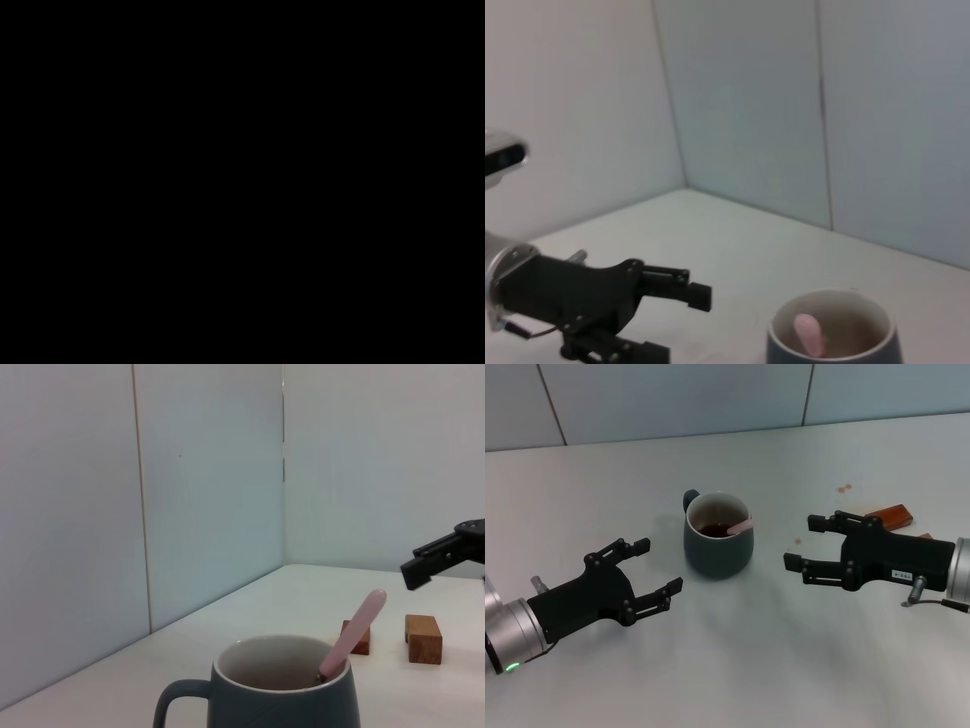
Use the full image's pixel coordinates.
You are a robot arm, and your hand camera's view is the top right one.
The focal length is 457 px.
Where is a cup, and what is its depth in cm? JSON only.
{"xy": [836, 338], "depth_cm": 32.0}
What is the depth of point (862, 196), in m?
0.573
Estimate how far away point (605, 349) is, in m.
0.275
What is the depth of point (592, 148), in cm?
81.5
